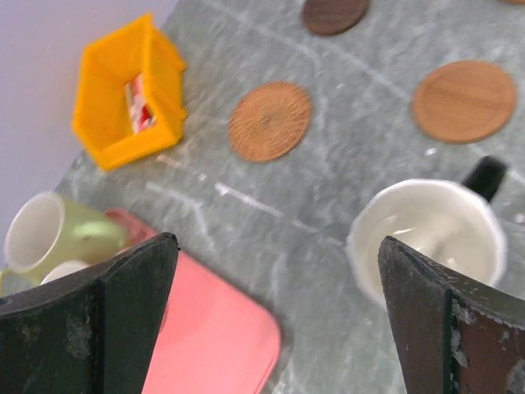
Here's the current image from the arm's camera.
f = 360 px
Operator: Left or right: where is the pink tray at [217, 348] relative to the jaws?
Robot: left
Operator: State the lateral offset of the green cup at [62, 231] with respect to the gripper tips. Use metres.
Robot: 0.215 m left
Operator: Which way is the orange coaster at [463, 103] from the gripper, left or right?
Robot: right
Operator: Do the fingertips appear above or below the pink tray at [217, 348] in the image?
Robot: above
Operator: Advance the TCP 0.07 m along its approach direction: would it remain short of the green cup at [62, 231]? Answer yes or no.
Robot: yes
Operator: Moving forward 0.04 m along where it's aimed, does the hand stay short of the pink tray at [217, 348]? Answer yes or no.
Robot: no
